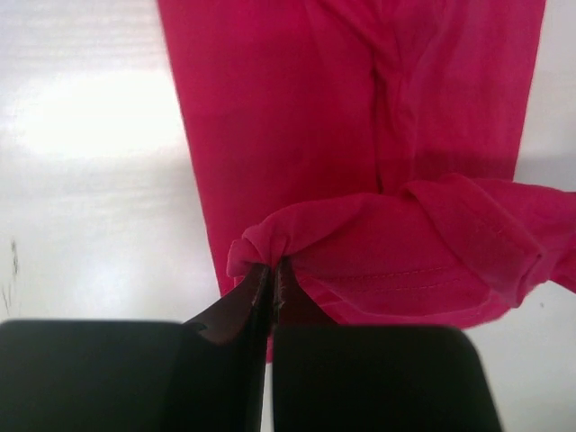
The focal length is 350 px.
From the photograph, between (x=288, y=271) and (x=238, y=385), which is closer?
(x=238, y=385)

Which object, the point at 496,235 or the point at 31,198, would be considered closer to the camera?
the point at 496,235

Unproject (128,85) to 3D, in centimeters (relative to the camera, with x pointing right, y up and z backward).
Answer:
(-8.2, 6.9, -18.0)

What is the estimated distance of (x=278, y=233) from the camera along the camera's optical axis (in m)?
0.14

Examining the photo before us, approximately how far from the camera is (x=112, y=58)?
0.17 m

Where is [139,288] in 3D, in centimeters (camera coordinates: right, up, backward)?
(-9.1, -4.2, -21.5)

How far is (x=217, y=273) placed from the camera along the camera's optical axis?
0.719 feet

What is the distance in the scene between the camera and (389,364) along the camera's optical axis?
0.104 feet

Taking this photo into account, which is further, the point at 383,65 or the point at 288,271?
the point at 383,65

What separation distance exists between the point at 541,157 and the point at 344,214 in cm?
18.0

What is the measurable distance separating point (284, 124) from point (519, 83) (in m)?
0.15

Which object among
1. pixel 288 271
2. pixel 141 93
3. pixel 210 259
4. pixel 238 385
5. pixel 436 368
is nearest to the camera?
pixel 436 368

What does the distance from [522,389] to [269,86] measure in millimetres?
329

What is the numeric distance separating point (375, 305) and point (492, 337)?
177 mm

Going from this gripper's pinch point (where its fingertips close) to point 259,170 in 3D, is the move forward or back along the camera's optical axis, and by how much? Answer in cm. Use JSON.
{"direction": "forward", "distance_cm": 5.4}

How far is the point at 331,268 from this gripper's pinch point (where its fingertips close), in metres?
0.03

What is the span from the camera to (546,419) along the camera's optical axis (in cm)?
32.4

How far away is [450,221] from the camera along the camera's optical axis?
0.16 m

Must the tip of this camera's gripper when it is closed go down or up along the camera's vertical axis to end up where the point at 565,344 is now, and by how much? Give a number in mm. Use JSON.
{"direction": "down", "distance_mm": 90}

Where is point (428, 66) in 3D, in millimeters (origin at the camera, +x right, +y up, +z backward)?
(80, 87, -198)

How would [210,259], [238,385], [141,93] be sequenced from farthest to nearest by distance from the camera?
1. [210,259]
2. [141,93]
3. [238,385]

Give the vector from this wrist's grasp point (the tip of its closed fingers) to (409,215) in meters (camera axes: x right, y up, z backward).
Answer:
(0.060, 0.018, -0.009)

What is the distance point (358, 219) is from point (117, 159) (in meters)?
0.13

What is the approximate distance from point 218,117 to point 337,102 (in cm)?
6.7

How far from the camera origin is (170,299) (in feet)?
0.73

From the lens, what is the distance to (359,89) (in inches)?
7.80

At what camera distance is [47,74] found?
173 mm
